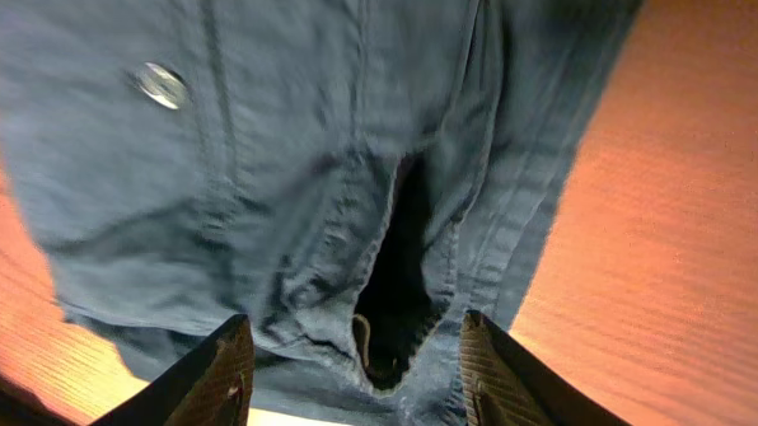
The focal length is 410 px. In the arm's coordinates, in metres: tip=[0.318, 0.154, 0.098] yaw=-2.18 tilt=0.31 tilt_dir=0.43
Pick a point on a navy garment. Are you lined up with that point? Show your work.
Navy garment: at (288, 134)
Where the gripper would land: (415, 212)
Error right in the picture ≈ -0.063 m
Error up in the picture ≈ 0.034 m
Picture right, in the arm's axes = (cos(yaw), sin(yaw)) = (cos(-2.18), sin(-2.18)) = (-0.572, -0.820)
Picture up, in the arm's axes = (-sin(yaw), cos(yaw)) = (0.820, -0.572)
Move = error right × picture right + error up × picture up = -0.063 × (-0.572, -0.820) + 0.034 × (0.820, -0.572) = (0.064, 0.032) m
New position = tip + move = (0.318, 0.154) + (0.064, 0.032) = (0.382, 0.186) m
Distance to move = √(0.064² + 0.032²) = 0.072 m
Lined up (within 0.02 m)? 0.072 ≥ 0.02, so no
